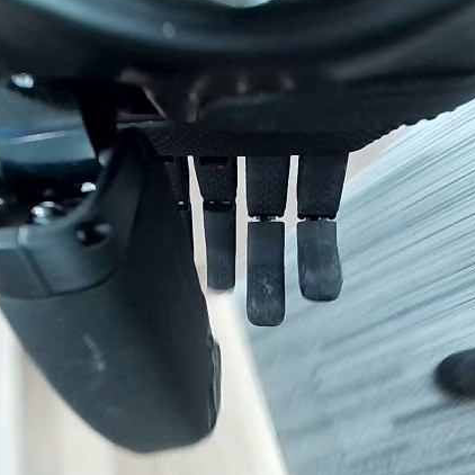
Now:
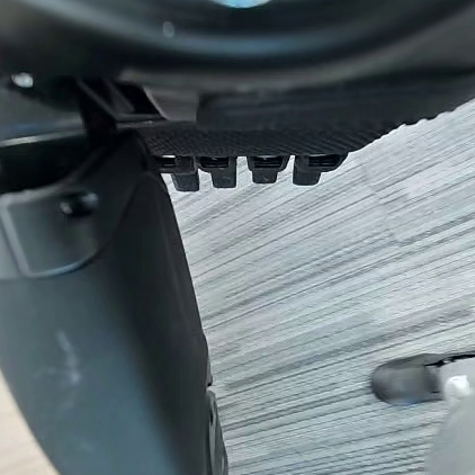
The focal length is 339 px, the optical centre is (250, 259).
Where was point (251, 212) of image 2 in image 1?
[397, 195]
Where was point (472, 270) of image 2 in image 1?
out of view
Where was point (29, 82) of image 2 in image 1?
on the gripper
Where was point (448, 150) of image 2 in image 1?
out of view
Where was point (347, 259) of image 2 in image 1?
out of view
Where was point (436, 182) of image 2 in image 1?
out of view
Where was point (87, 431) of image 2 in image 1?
moved
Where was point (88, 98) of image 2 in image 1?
on the gripper
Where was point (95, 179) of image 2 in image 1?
on the gripper
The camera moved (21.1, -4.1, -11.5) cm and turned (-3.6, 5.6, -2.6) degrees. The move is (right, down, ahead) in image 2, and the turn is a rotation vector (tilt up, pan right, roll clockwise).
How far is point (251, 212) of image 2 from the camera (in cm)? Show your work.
In image 1: (397, 195)
Lens distortion: small
With the camera's turn undone = (397, 195) rotated by (3.6, -5.6, 2.6) degrees = (364, 181)
Parallax in x = 364 - 251 = 113 px
Pixels from centre = 364 - 250 = 114 px
Depth = (focal length * move right - pixels from centre * move ahead) / parallax = (339 * 21.1 - 114 * (-11.5)) / 113 = (7152.9 - (-1311)) / 113 = 8463.9 / 113 = 74.9 cm
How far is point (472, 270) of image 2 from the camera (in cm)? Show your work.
In image 1: out of view, so can't triangulate
Estimated depth ~ 54.2 cm
